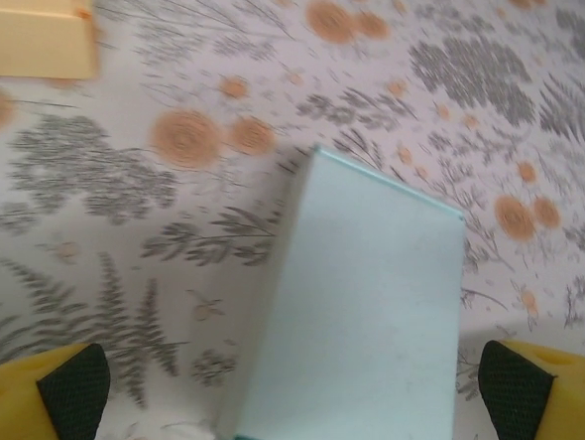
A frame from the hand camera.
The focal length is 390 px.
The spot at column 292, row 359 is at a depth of 167 millimeters.
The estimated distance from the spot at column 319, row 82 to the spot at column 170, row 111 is 116 millimeters.
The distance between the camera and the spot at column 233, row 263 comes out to 217 millimeters.
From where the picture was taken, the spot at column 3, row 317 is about 170 millimeters away.
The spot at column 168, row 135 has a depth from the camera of 231 millimeters.
